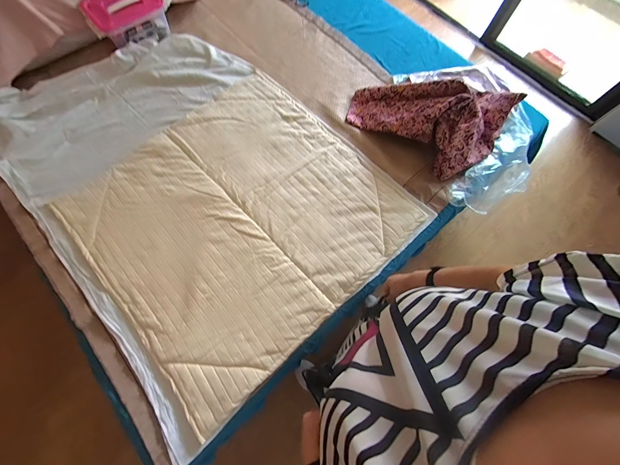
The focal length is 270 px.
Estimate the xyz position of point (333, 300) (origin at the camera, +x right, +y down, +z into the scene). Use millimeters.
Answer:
(69, 203, 814)

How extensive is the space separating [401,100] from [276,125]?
0.486m

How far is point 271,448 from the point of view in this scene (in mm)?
1323

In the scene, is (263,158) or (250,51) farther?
(250,51)

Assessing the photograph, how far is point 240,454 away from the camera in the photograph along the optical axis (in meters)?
1.268

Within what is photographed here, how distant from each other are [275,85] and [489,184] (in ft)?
3.085

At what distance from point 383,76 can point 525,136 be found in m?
0.628

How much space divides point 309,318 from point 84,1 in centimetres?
151.3

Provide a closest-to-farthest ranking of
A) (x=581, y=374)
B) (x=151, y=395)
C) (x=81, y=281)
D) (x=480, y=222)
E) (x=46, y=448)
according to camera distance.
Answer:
(x=581, y=374) < (x=151, y=395) < (x=81, y=281) < (x=46, y=448) < (x=480, y=222)

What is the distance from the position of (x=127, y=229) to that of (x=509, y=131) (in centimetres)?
147.5

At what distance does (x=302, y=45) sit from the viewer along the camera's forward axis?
1233 millimetres

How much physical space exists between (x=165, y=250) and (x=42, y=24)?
1026mm

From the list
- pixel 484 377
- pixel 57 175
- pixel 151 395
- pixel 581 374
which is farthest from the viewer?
pixel 57 175

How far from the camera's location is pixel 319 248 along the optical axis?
2.910ft

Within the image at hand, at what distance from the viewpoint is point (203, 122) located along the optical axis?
1065 millimetres

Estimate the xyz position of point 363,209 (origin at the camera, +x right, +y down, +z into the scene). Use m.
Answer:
(0.184, -0.079, 0.939)

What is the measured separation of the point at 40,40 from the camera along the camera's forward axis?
1066 mm

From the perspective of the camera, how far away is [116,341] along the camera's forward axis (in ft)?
2.565

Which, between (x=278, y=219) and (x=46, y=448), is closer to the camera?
(x=278, y=219)

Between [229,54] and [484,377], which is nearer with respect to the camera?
[484,377]

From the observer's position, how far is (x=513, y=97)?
0.956m

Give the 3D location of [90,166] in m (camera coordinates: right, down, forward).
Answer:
(-0.811, -0.246, 1.011)

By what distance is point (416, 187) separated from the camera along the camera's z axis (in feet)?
3.239
